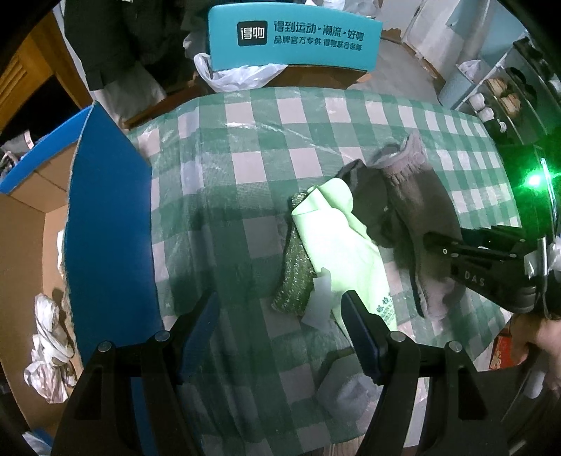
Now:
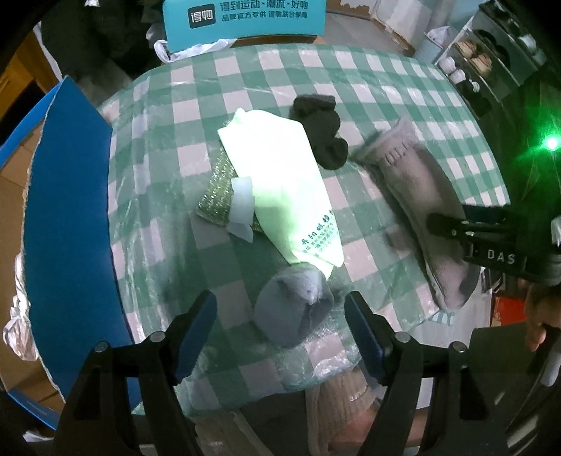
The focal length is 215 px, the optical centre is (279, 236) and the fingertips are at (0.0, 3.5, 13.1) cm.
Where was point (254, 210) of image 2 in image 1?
[330, 306]
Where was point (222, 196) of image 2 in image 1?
[299, 291]
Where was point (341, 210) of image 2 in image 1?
[397, 294]
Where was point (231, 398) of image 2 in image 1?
[285, 453]
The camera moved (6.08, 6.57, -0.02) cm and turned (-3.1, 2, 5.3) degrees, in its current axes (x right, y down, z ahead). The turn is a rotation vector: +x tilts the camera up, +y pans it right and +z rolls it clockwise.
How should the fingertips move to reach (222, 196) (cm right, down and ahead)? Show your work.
Same point in image 1: (299, 291)
Lens distortion: small
Without the rotation = (299, 291) rotated by (3.1, -2, -5.3) degrees = (296, 277)
Disparity in y = 277 - 196 = 81 px
Pixels from centre = 277 - 236 = 41 px
Depth = (focal length · move down - pixels from centre · move ahead) / disparity = (215 · 6.57 - 41 · (-0.02)) / 81 = (1412.55 - (-0.82)) / 81 = 1413.37 / 81 = 17.4 cm
Right of the camera ≈ -4.8 cm
Down from the camera ≈ -3.3 cm
Offset = (right, down, depth) - fingertips = (-4.8, -3.3, 17.4) - (0.0, 3.5, 13.1) = (-4.8, -6.8, 4.3) cm
Between the fingers? no
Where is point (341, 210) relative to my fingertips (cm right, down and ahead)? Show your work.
Same point in image 1: (397, 294)
Lens distortion: too large to triangulate
Depth by eye ≈ 20.3 cm
Right of the camera ≈ 6.1 cm
Down from the camera ≈ -2.5 cm
Offset = (right, down, depth) - fingertips = (6.1, -2.5, 20.3) - (0.0, 3.5, 13.1) = (6.1, -6.0, 7.2) cm
Between the fingers? no
